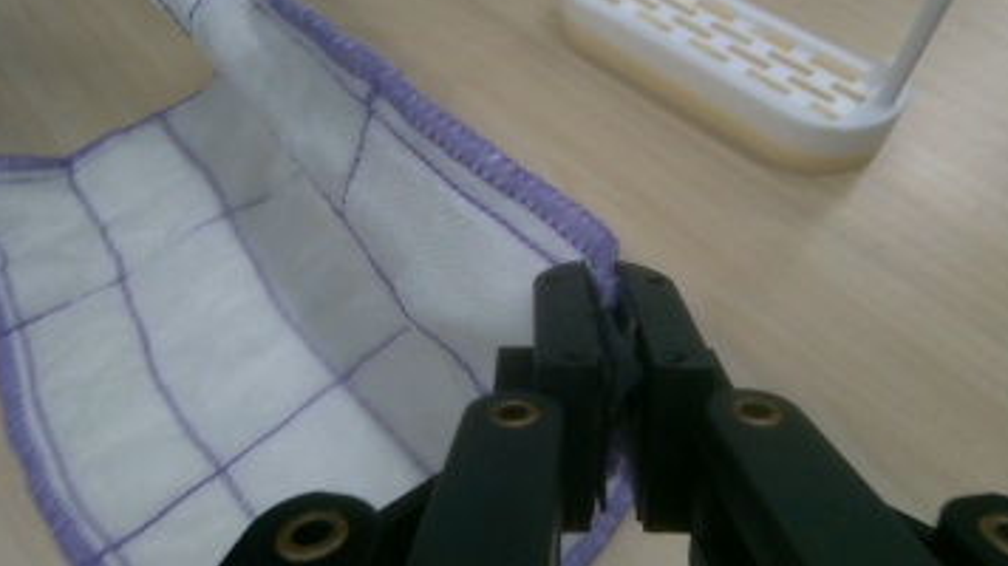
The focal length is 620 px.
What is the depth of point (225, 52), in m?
0.204
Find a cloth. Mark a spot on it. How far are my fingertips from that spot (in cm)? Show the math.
Where the fingertips would meet: pixel (588, 307), depth ≈ 11.2 cm
Cloth: pixel (250, 273), depth ≈ 23.0 cm
Forward = object depth − fingertip depth = 23.0 − 11.2 = 11.8 cm
Right of the fingertips ≈ -11.7 cm
Down from the fingertips ≈ -0.6 cm
Distance = √(forward² + right² + down²) = √(11.8² + (-11.7)² + (-0.6)²) = 16.6 cm
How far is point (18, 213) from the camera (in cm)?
24.9
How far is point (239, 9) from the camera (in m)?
0.205
